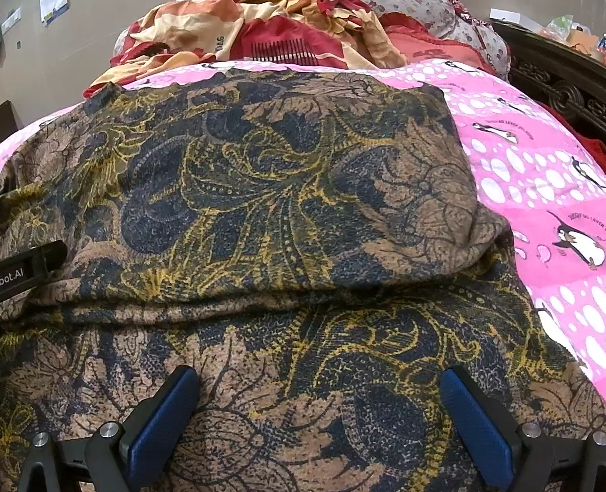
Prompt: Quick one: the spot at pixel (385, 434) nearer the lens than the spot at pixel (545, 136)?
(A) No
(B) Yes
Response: B

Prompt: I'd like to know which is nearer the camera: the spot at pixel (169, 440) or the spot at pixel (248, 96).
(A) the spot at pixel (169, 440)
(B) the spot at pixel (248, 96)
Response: A

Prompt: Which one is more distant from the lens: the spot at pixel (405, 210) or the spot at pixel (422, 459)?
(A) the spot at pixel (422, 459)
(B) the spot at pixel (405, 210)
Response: B

